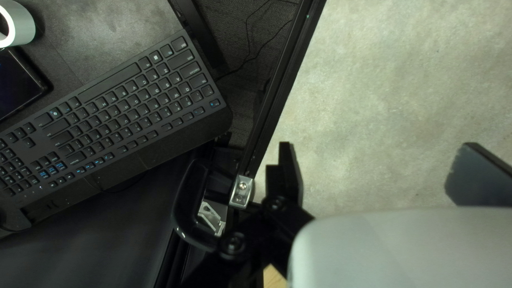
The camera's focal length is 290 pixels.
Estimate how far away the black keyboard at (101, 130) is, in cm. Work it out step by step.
Physical size ≈ 12.5 cm
Edge pixels: (78, 89), (118, 159)
Size in the image = sqrt((118 - 78)^2 + (159 - 89)^2) = 81 px
Distance = focal length * physical size / size in the image = 290 * 12.5 / 81 = 44.8 cm
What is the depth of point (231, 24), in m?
1.08
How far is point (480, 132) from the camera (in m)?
0.30
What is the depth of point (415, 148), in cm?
30.8
